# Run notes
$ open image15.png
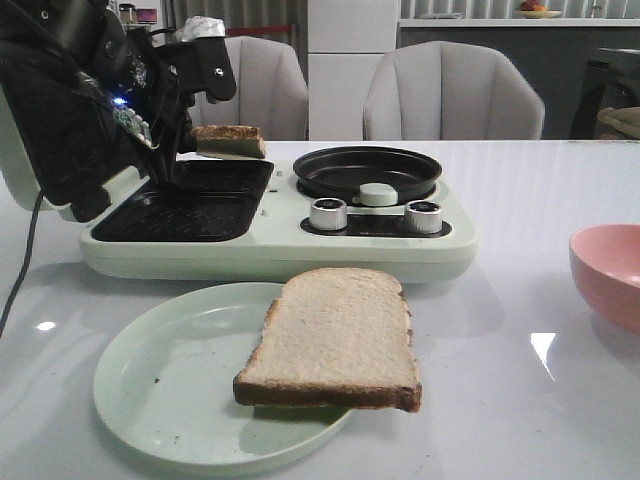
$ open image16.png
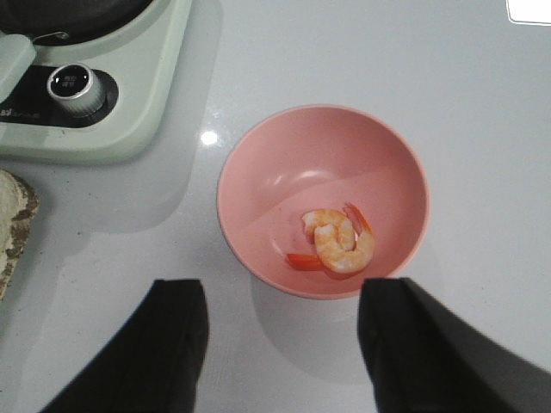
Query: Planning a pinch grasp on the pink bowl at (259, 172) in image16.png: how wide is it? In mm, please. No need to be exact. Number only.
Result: 133
